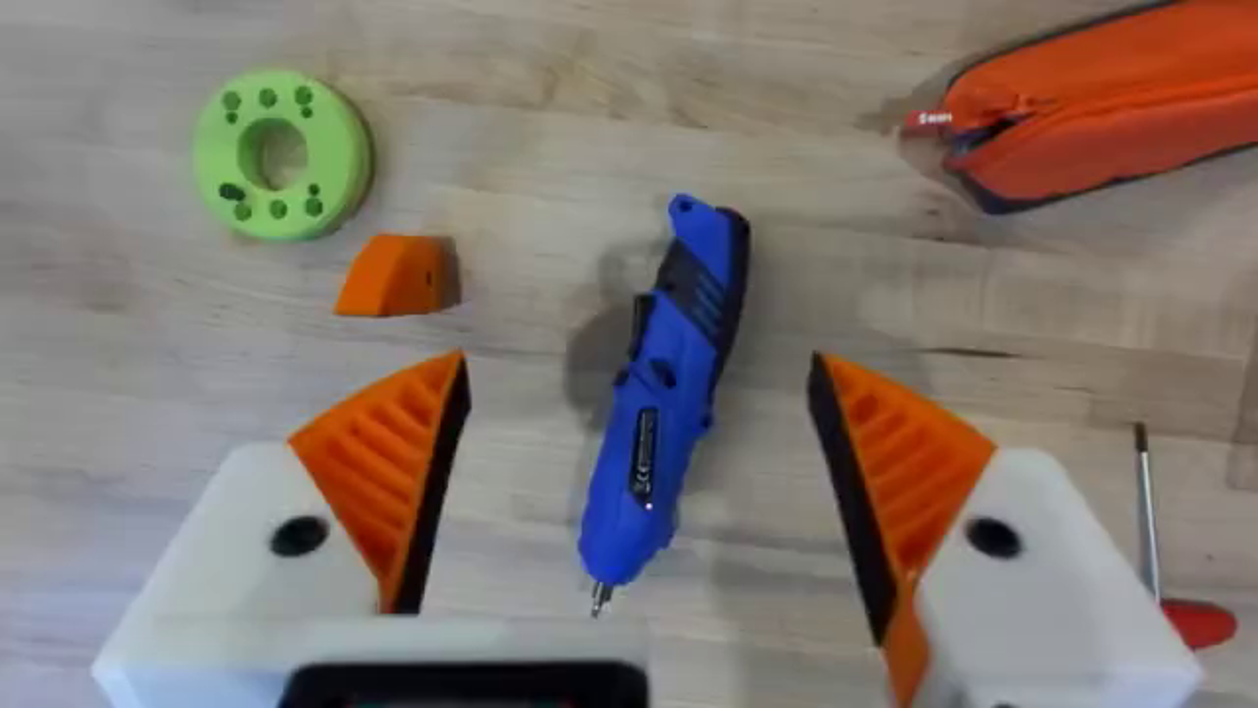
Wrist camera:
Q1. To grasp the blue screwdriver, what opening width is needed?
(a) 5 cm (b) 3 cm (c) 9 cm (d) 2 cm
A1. a

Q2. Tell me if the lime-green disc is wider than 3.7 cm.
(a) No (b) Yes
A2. b

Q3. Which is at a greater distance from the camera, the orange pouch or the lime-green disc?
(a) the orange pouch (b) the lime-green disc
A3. b

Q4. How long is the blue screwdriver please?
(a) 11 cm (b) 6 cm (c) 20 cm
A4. c

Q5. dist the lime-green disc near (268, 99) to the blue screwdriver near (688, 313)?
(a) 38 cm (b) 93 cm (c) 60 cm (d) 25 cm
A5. d

